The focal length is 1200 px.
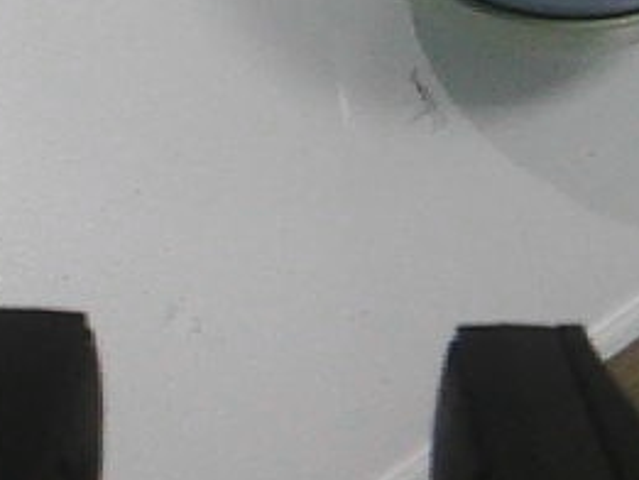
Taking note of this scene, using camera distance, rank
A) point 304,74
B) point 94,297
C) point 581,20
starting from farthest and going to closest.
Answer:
point 304,74 > point 94,297 > point 581,20

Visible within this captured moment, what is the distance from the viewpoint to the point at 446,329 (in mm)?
361

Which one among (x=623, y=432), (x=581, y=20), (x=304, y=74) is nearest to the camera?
(x=623, y=432)

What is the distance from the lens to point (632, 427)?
99 millimetres

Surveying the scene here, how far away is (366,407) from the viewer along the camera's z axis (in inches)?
13.87

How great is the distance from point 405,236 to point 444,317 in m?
0.028

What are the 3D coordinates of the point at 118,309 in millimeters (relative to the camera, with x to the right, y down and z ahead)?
(-60, 21, 363)

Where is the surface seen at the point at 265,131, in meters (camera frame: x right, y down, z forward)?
(-0.017, -0.035, 0.386)

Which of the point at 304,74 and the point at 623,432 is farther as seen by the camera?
the point at 304,74

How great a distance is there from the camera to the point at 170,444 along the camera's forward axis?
34.8 centimetres

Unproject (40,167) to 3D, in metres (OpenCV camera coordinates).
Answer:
(-0.089, -0.023, 0.381)

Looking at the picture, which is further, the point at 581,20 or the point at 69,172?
the point at 69,172

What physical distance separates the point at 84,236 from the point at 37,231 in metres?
0.015

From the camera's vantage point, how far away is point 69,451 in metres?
0.098

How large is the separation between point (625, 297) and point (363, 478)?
0.312 feet

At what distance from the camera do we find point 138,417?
0.351 meters

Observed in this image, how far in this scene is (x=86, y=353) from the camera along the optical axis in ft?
0.354

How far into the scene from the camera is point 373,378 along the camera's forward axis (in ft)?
1.166

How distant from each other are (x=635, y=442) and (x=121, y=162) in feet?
0.987

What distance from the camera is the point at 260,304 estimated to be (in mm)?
364

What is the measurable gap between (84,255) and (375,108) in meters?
0.104

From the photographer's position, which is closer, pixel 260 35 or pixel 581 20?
pixel 581 20

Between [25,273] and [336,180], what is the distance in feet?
0.329
